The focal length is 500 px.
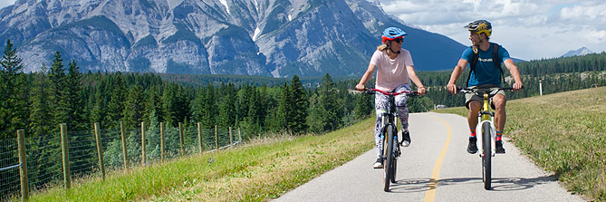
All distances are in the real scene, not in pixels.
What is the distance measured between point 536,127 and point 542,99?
40.6 metres

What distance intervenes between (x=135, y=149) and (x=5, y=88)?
4529 centimetres

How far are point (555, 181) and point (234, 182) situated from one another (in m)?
4.87

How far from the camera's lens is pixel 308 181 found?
8.14m

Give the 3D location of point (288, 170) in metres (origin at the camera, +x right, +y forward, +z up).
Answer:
(-0.26, 9.05, -1.25)

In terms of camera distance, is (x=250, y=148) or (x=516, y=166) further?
(x=250, y=148)

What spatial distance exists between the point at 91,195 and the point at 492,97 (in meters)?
6.82

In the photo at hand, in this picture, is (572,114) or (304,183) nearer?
(304,183)

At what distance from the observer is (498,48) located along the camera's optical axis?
715 cm

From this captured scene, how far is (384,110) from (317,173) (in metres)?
2.16

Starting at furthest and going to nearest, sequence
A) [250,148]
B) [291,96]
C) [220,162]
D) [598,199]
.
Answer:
1. [291,96]
2. [250,148]
3. [220,162]
4. [598,199]

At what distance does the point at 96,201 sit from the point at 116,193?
1.55 ft

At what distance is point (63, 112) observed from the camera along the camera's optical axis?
75592 millimetres

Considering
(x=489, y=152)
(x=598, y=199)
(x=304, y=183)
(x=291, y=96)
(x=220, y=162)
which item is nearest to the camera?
(x=598, y=199)

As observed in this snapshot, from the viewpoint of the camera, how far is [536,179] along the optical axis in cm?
718

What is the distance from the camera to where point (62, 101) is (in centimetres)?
7950

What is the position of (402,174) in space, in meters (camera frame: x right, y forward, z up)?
(1.65, 8.30, -1.21)

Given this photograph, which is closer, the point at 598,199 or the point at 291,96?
the point at 598,199

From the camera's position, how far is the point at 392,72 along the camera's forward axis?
737 centimetres

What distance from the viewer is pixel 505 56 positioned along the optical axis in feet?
23.2

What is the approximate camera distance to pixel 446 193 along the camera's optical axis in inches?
257

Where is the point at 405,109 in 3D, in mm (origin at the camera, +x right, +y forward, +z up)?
(1505, 7387, -120)

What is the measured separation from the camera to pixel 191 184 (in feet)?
30.0
